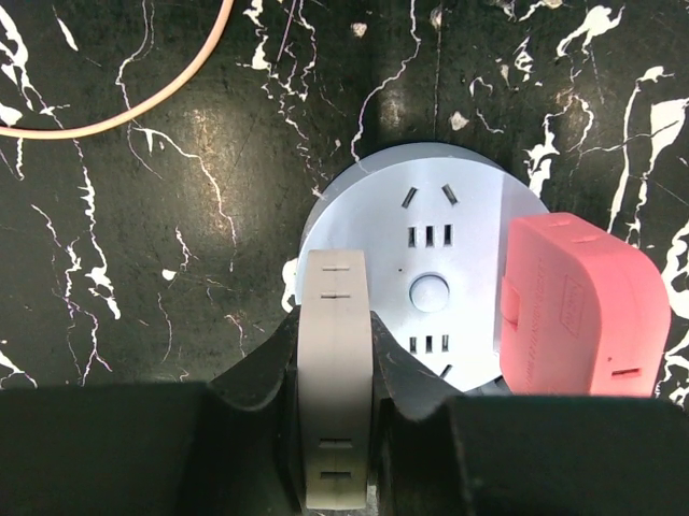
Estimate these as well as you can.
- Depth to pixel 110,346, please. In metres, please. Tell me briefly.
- Measured from the camera, pixel 110,346 is 0.200 m away.
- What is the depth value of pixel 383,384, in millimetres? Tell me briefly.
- Pixel 383,384 appears at a camera distance of 84 mm.
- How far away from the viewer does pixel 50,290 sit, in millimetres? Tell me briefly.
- Looking through the camera, pixel 50,290 is about 187 mm away.
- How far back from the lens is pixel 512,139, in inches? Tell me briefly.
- The distance between the lens and pixel 512,139 is 6.4 in.
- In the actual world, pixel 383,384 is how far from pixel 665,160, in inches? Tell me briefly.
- A string stretched from pixel 383,384 to pixel 665,160 would measure 6.2 in.
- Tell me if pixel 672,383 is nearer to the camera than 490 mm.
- Yes
